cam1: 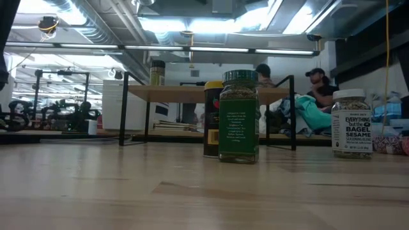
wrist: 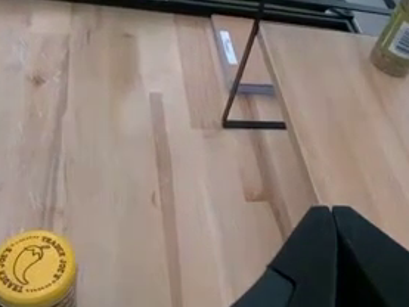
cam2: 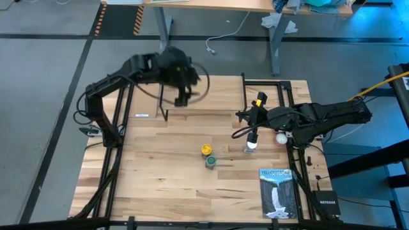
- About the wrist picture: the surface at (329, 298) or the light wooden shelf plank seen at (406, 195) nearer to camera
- Of the surface at (329, 298) and the light wooden shelf plank seen at (406, 195), the camera is closer to the surface at (329, 298).
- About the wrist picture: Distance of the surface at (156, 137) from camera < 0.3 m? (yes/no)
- no
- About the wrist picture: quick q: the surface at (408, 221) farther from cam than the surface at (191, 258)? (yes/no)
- no
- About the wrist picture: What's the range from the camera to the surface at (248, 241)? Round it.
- The camera sees the surface at (248, 241) at a depth of 0.48 m.
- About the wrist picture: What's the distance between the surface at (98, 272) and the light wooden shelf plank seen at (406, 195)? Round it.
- The straight-line distance between the surface at (98, 272) and the light wooden shelf plank seen at (406, 195) is 0.27 m.
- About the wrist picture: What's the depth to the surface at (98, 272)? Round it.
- The surface at (98, 272) sits 0.44 m from the camera.
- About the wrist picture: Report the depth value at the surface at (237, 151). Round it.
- The z-distance from the camera to the surface at (237, 151) is 0.56 m.
